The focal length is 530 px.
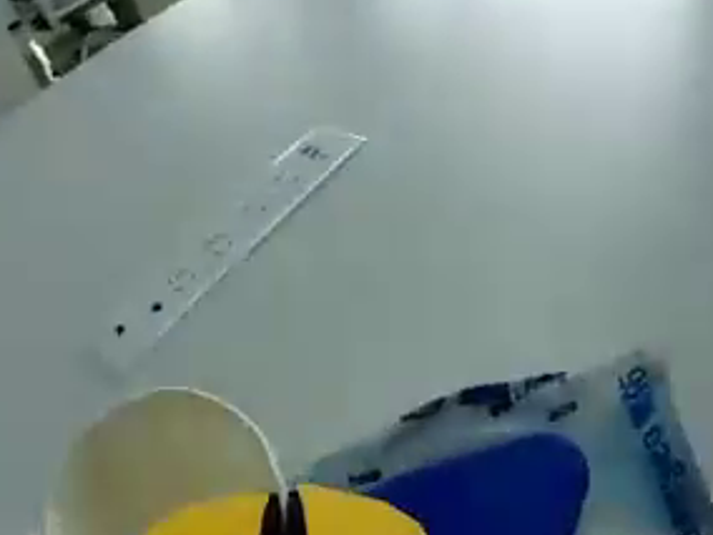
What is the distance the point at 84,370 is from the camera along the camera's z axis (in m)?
0.35

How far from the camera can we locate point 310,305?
363mm

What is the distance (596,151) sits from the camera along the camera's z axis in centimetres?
41.8

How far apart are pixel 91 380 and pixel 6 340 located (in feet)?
0.39

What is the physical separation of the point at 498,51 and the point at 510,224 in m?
0.28

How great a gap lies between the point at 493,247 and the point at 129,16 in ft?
10.70

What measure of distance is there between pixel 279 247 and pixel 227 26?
50.3 cm

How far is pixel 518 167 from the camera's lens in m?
0.42

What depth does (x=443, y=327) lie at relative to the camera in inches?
13.14

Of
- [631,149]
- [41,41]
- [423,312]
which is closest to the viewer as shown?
[423,312]

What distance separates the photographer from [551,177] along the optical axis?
40.6 cm

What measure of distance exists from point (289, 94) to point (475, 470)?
0.45m

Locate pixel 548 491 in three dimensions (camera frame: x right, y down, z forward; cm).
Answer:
(8.7, 9.7, 20.9)

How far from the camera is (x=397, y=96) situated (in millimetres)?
515

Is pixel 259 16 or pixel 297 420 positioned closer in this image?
pixel 297 420

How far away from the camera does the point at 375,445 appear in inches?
10.34

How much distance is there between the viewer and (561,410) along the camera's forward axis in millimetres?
230

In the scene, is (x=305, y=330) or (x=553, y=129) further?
(x=553, y=129)

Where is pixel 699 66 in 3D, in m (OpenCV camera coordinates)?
(0.403, -0.222, 0.486)

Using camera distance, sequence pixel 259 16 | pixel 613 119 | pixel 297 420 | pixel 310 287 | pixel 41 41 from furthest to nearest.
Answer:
pixel 41 41 → pixel 259 16 → pixel 613 119 → pixel 310 287 → pixel 297 420

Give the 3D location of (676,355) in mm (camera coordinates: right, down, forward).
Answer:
(204, 55, 288)

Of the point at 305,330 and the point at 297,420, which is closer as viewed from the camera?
the point at 297,420

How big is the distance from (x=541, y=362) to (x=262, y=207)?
25.6 cm
